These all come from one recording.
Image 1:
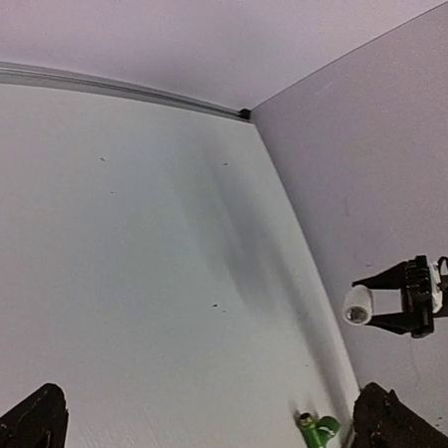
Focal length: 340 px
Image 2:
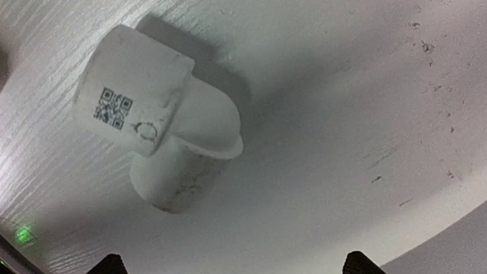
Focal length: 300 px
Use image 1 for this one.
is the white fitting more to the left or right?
right
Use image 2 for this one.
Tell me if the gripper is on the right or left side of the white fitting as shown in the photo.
right
